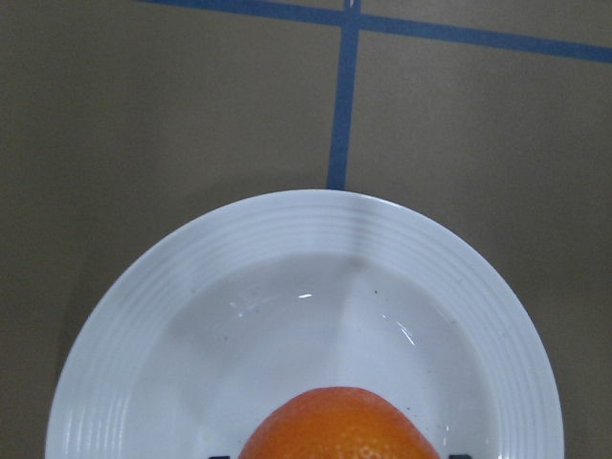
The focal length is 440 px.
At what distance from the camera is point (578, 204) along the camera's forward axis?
0.862 ft

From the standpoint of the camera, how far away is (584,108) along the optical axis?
0.898ft

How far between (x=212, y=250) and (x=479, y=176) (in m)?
0.160

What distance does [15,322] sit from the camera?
22.4 centimetres

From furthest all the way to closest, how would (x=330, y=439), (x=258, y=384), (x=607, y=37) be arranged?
(x=607, y=37) → (x=258, y=384) → (x=330, y=439)

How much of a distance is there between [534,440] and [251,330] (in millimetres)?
144

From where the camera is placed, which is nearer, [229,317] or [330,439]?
[330,439]

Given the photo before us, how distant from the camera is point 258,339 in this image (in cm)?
22.5

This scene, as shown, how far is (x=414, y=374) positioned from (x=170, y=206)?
6.13 inches

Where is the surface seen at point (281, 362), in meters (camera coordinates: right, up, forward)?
(-0.013, -0.066, 0.224)

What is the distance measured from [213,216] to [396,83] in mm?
141

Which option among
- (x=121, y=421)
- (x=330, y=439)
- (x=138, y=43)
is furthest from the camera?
(x=138, y=43)

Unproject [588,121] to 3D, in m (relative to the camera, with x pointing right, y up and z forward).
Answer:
(0.173, 0.068, 0.272)

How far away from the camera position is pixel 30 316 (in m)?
0.225

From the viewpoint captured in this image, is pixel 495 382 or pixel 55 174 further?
pixel 55 174

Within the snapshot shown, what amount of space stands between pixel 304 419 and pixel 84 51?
23.1 cm

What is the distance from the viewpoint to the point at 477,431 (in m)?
0.214

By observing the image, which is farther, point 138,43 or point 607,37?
point 607,37

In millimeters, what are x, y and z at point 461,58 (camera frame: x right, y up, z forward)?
(96, 107, 274)

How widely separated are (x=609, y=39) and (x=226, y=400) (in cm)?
31.9

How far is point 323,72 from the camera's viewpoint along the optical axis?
26.6 cm

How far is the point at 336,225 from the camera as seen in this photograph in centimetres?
21.6

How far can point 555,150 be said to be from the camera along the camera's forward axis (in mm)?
267
